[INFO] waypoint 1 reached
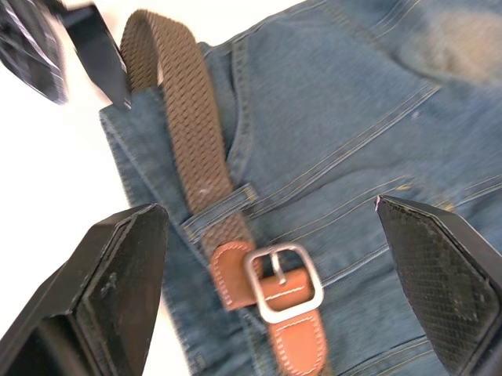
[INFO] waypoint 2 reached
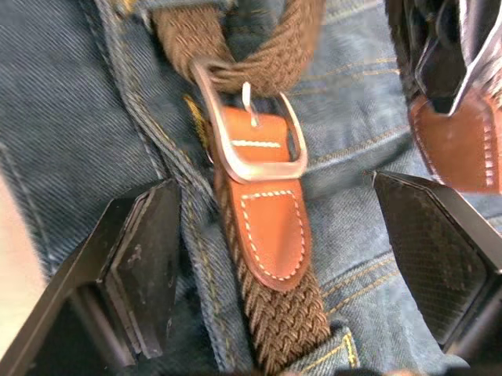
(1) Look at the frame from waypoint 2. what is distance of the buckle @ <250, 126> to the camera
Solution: 9.9 cm
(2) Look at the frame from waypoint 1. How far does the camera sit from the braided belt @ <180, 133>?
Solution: 18.5 cm
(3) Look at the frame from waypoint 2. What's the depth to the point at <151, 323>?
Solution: 6.8 cm
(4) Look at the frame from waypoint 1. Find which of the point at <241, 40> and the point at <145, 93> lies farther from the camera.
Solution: the point at <241, 40>
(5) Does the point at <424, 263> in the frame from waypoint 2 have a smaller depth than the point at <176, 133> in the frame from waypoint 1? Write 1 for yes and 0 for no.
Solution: 1
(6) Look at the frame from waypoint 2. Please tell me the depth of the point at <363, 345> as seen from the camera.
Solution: 10.7 cm
